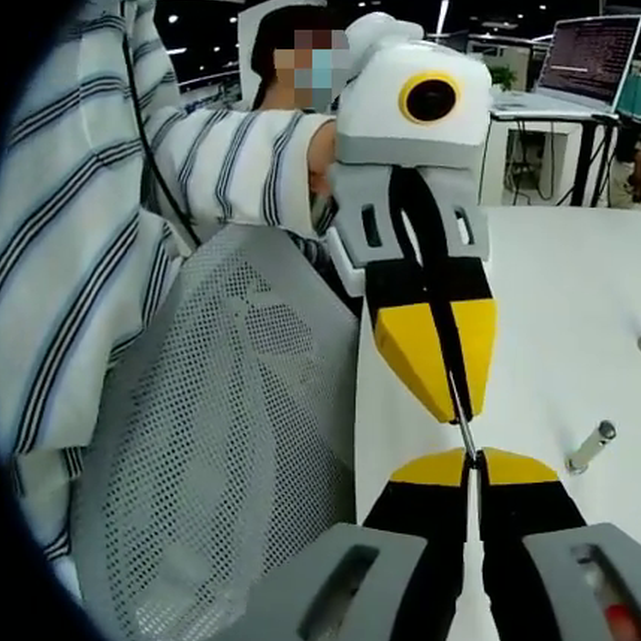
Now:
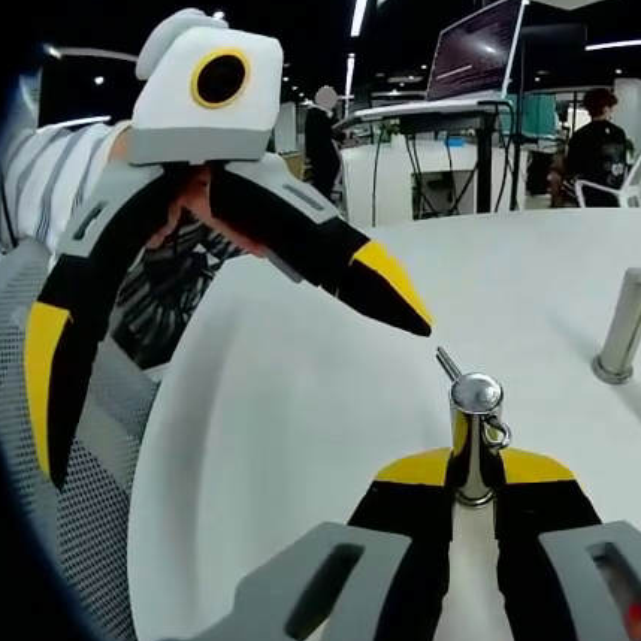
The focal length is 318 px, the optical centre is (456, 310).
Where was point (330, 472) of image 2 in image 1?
[506, 372]
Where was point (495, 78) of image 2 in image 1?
[608, 91]
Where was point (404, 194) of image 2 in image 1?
[500, 146]
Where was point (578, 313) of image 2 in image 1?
[638, 307]
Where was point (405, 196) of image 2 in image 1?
[501, 148]
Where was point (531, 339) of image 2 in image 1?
[608, 318]
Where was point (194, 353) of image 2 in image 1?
hidden
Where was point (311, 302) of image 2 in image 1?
hidden
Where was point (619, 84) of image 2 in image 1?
out of view
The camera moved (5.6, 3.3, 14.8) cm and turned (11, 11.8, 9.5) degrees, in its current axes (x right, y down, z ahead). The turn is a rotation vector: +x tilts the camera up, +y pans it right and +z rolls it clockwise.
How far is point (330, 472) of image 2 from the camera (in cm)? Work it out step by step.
Match in image 1: (506, 372)
Lens distortion: too large to triangulate
Estimated depth ≈ 11.8 cm
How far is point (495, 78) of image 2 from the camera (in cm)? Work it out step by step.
Match in image 1: (608, 91)
Lens distortion: too large to triangulate
Estimated depth ≈ 43.8 cm
